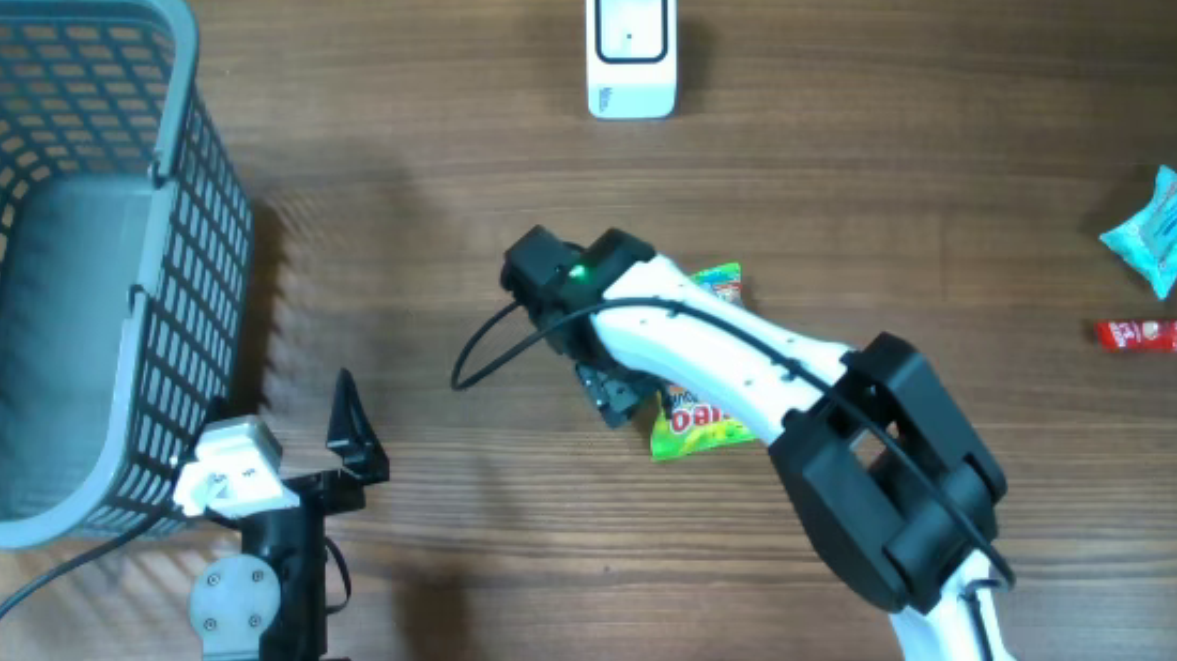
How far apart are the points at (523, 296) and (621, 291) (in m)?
0.15
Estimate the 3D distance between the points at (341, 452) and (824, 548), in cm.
35.3
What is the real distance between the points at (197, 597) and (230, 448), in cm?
18.5
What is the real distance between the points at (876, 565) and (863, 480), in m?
0.04
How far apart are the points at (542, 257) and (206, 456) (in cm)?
28.7
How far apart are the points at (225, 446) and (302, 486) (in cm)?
11.1
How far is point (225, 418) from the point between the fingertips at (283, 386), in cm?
5.2
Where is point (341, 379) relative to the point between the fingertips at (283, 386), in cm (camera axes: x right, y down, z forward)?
5.0, -0.5, -1.9
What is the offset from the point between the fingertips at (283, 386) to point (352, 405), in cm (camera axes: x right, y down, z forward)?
5.5, 1.4, -1.0
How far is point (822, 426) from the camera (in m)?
0.48
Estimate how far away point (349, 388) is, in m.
0.75
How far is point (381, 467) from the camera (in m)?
0.73
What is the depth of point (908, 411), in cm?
48.9
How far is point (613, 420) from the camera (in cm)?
84.5
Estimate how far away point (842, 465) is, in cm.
47.7
